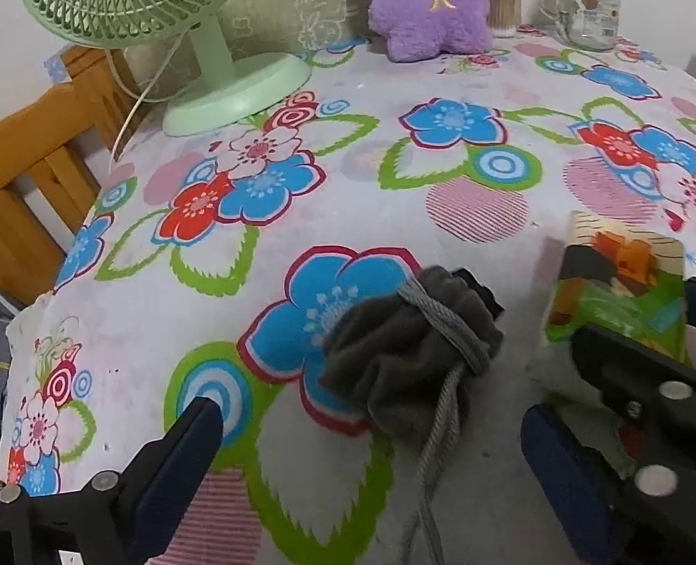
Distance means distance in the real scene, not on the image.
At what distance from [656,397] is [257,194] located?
0.775 feet

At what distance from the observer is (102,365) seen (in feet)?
0.585

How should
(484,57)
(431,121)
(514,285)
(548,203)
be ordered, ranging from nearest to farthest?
(514,285) < (548,203) < (431,121) < (484,57)

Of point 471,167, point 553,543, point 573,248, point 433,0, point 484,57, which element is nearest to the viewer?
point 553,543

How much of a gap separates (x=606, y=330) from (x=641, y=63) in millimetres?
477

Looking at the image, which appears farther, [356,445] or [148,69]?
[148,69]

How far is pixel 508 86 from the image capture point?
11.44 inches

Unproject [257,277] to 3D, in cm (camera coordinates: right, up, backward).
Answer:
(-4.6, 0.3, -19.5)

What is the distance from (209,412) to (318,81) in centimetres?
36.0

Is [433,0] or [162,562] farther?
[433,0]

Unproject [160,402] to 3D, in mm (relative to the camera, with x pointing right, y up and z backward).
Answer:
(-88, -55, -158)

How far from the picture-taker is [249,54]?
451 mm

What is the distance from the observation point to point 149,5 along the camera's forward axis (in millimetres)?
211

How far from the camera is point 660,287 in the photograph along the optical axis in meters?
0.109

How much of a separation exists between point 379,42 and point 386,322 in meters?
0.445

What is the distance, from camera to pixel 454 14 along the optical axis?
1.052 ft

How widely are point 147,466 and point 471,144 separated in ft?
0.809

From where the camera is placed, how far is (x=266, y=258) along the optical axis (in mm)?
203

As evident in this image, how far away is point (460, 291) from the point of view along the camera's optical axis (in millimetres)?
119

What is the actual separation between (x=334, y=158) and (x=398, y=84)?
0.133 metres

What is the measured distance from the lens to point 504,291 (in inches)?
6.27

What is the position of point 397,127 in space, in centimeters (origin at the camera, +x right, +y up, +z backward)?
(3.5, 11.4, -26.5)

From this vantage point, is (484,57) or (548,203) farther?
(484,57)
